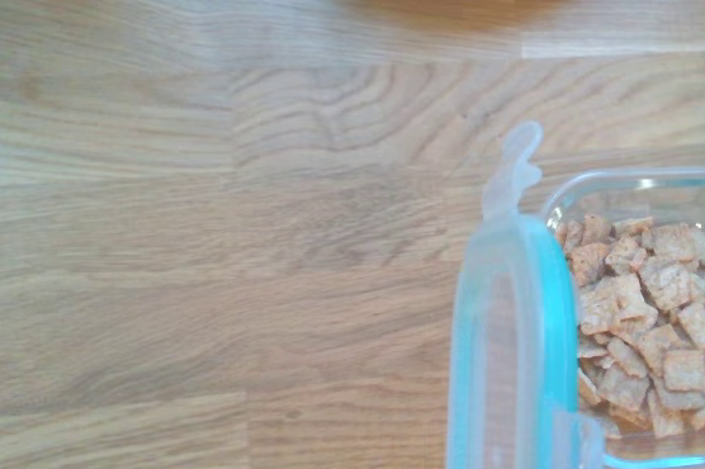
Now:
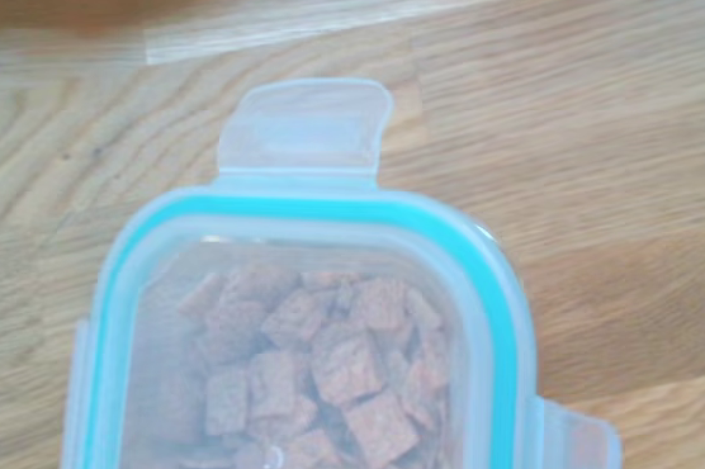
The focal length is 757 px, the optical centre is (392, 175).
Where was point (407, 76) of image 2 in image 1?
[702, 93]
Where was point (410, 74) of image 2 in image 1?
[704, 91]
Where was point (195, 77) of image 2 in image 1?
[555, 72]
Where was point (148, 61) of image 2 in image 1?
[523, 55]
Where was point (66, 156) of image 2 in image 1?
[464, 115]
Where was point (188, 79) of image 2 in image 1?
[550, 72]
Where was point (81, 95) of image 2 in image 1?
[475, 73]
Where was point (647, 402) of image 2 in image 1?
out of view
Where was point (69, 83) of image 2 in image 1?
[466, 62]
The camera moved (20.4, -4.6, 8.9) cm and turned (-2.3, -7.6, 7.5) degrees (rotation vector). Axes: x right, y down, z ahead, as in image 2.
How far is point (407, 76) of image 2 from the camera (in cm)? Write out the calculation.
Match in image 1: (702, 93)
Lens distortion: small
With the camera's turn undone = (702, 93) rotated by (2.3, 7.6, -7.5) degrees = (812, 6)
Shift in x = 812 − 407 = 405 px
Pixels from centre = 812 − 392 = 420 px
Depth = (focal length × move right − pixels from centre × move ahead) / shift = (757 × 20.4 − 420 × 8.9) / 405 = (15442.8 − 3738) / 405 = 11704.8 / 405 = 28.9 cm
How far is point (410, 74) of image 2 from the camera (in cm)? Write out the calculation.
Match in image 1: (704, 91)
Lens distortion: small
With the camera's turn undone = (704, 91) rotated by (2.3, 7.6, -7.5) degrees = (814, 4)
Shift in x = 814 − 410 = 404 px
Pixels from centre = 814 − 392 = 422 px
Depth = (focal length × move right − pixels from centre × move ahead) / shift = (757 × 20.4 − 422 × 8.9) / 404 = (15442.8 − 3755.8) / 404 = 11687 / 404 = 28.9 cm
